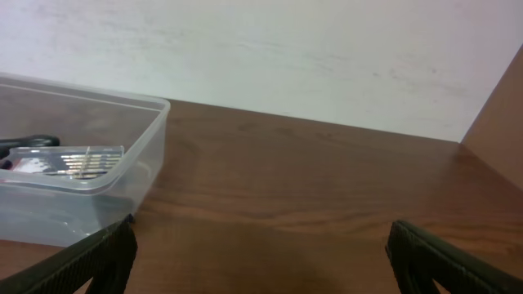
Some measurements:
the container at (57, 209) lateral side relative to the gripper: left
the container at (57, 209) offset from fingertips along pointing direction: 0.11 m
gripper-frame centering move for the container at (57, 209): 0.17 m left / 0.07 m down
